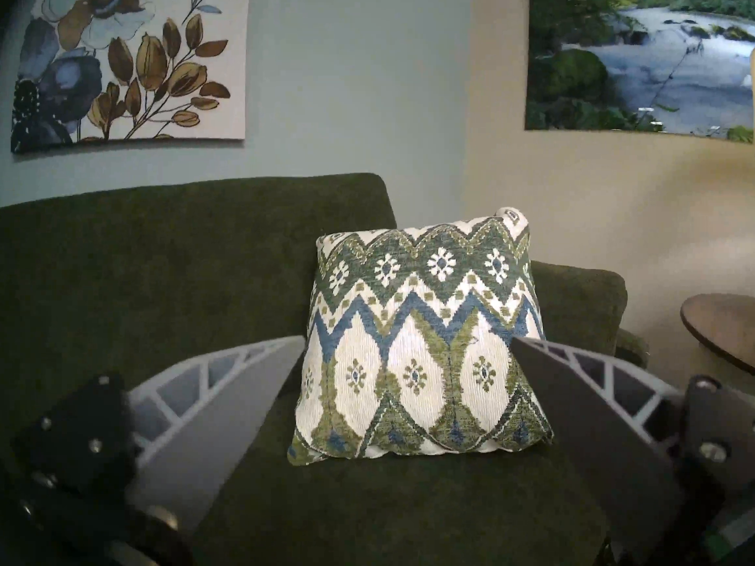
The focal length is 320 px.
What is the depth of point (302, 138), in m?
1.043
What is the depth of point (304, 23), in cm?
94.1
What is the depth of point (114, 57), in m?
0.576
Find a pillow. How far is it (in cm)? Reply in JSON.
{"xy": [419, 337], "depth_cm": 41.2}
